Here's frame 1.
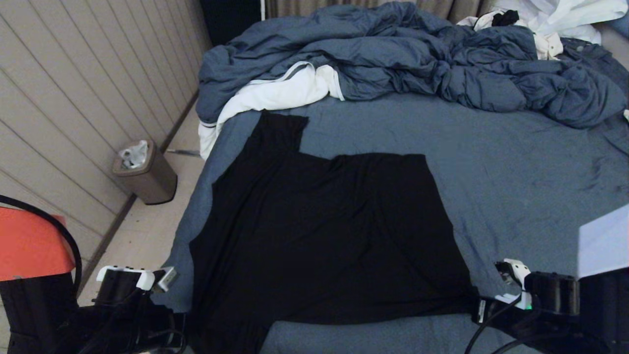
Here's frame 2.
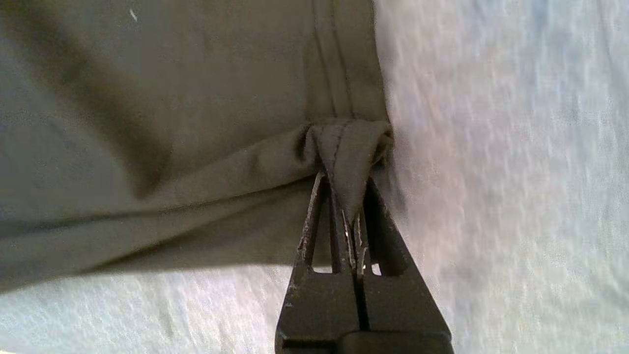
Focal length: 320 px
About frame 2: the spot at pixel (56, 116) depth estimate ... 130 mm
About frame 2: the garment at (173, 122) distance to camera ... 131 mm
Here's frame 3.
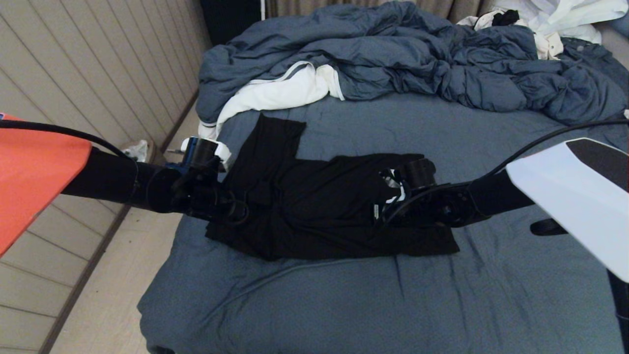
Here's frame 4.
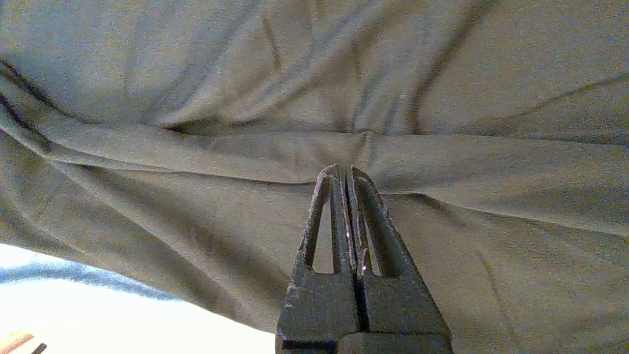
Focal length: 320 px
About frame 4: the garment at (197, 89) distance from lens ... 162 mm
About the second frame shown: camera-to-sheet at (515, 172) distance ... 119 mm
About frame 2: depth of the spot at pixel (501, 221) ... 124 mm
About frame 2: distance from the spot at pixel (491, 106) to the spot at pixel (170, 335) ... 188 mm
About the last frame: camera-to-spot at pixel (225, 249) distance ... 176 mm
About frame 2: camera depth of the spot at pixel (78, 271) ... 152 mm
